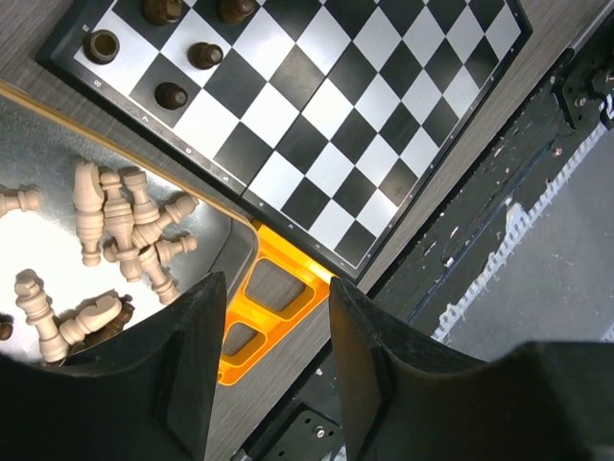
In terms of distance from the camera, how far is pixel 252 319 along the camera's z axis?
330mm

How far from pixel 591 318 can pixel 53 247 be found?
71.7 centimetres

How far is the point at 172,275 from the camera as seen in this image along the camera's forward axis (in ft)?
0.954

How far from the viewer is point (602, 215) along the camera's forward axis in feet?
1.870

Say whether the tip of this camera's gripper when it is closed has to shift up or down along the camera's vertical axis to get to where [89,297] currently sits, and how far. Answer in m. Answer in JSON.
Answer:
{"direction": "down", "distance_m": 0.026}

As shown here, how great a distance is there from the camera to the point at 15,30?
0.212 metres

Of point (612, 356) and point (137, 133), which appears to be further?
point (137, 133)

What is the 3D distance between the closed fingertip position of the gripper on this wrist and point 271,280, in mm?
195

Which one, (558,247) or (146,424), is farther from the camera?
(558,247)

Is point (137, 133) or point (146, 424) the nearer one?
point (146, 424)

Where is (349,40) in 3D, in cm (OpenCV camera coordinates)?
(3.0, -13.4, 29.4)

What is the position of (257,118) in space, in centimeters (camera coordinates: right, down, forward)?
(-3.4, -7.5, 27.8)

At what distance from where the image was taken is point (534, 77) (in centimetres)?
42.8

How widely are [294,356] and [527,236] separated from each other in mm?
315

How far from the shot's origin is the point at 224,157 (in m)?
0.274

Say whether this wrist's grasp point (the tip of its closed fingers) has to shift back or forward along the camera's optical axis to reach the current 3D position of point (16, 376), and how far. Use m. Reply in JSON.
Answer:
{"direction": "back", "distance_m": 0.112}

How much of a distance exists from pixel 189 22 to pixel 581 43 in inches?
16.47

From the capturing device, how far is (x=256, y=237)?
296 mm

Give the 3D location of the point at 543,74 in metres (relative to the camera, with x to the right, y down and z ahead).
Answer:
(0.240, -0.158, 0.433)

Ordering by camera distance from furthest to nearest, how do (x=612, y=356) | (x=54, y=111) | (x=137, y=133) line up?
(x=137, y=133), (x=54, y=111), (x=612, y=356)

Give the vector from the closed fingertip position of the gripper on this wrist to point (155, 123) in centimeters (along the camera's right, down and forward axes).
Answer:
(-8.0, -8.4, 9.8)

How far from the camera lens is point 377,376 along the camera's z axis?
7.2 cm

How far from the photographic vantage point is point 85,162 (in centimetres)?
24.1

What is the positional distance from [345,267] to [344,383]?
249mm

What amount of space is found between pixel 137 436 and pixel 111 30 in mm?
229

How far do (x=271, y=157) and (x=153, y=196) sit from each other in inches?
3.31

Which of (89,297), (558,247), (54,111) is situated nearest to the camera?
(54,111)
